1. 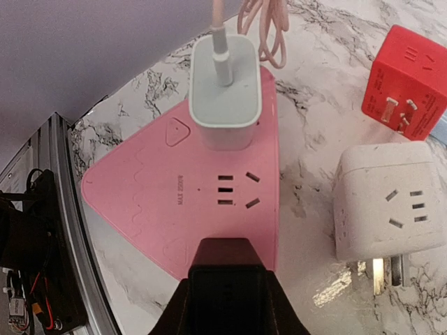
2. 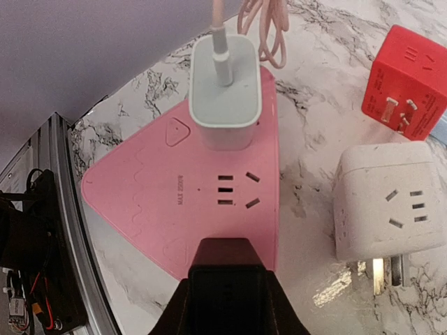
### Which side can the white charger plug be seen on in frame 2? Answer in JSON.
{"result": "right"}

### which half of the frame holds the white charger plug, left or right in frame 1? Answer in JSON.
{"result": "right"}

